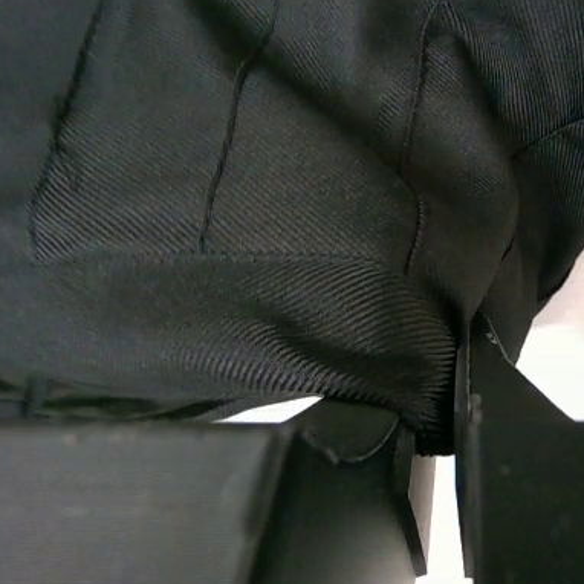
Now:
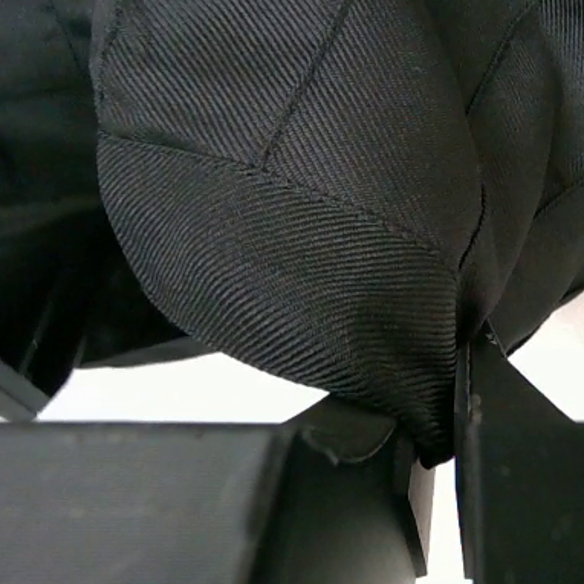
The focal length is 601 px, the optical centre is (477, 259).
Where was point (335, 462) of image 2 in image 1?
on the gripper
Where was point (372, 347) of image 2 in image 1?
moved
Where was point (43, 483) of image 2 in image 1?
on the gripper
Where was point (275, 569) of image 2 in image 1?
on the gripper
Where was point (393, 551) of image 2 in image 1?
on the gripper
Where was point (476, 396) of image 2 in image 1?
on the gripper
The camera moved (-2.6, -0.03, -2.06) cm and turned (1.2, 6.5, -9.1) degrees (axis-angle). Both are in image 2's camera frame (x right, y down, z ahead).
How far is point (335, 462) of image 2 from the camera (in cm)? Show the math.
Same point in image 1: it moves with the camera, so can't triangulate
Depth by eye ≈ 4.5 cm
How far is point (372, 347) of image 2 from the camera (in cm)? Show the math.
Same point in image 1: it moved, so can't triangulate
Depth by eye ≈ 9.5 cm
